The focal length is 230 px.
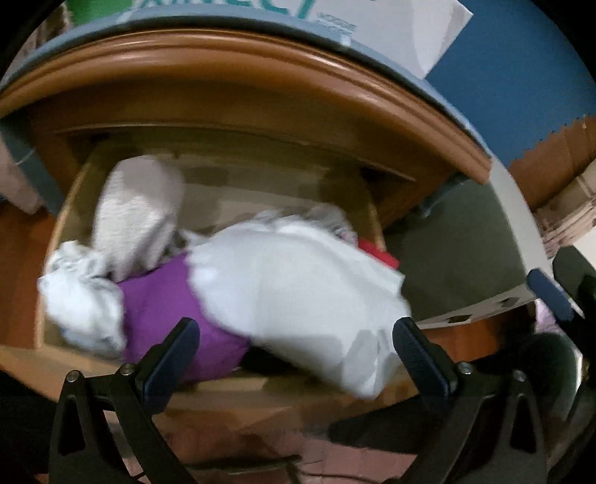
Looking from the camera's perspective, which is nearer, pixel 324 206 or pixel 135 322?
pixel 135 322

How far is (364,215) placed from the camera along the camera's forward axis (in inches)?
10.37

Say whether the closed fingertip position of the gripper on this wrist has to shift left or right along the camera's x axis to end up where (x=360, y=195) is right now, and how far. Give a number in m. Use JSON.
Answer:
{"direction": "right", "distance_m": 0.080}

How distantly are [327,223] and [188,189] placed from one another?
170 mm

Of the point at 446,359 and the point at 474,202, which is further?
the point at 474,202

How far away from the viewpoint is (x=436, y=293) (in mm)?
309

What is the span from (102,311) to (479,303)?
42.0 cm

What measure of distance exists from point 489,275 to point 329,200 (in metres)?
0.25

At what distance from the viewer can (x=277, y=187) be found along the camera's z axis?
11.65 inches

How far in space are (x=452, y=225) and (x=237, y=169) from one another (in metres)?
0.33

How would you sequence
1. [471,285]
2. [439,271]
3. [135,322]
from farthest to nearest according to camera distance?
[439,271]
[471,285]
[135,322]

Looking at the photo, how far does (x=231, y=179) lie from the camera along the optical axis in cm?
27.5

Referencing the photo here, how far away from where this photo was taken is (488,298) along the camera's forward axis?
22.1 cm

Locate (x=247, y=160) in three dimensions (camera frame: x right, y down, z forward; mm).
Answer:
(-66, -125, 286)

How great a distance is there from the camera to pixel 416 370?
0.249 ft

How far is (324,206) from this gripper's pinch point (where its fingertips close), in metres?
0.16

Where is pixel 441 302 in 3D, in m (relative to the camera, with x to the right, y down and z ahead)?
(0.222, 0.076, 0.296)

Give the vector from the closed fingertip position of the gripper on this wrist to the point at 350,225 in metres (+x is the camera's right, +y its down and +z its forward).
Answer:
(0.069, -0.070, 0.153)

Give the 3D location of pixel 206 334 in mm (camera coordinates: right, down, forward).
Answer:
(-60, 54, 138)

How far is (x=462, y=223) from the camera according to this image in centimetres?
27.6

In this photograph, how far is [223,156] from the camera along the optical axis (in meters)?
0.27

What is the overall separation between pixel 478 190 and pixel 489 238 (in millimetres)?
75

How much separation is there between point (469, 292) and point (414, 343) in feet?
0.85

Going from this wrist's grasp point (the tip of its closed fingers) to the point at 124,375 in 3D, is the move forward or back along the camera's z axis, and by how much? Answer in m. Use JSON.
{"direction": "back", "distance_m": 0.077}

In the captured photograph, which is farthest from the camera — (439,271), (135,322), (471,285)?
(439,271)

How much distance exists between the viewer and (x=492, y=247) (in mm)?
223

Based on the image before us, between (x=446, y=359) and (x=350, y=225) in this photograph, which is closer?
(x=446, y=359)
